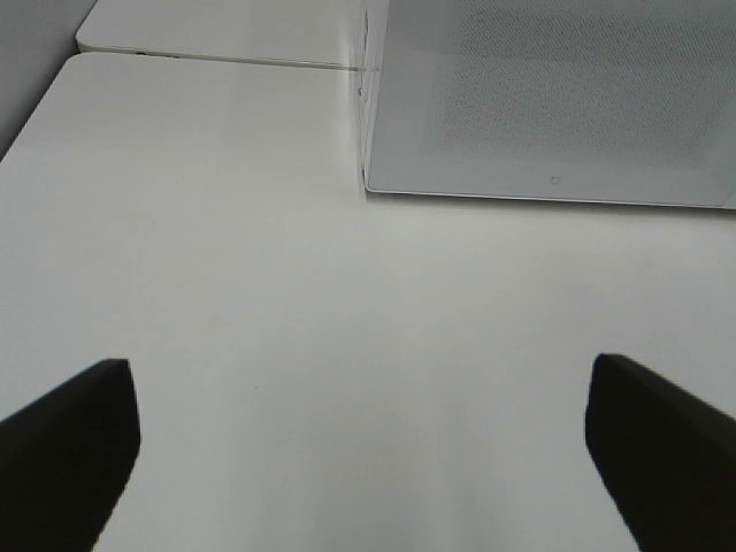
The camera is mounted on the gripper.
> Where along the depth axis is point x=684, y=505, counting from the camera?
0.090 m
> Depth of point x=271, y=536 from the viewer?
0.318 m
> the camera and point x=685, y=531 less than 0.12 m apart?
Yes
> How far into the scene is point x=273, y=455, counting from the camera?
0.349 m
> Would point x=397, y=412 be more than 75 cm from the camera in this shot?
No
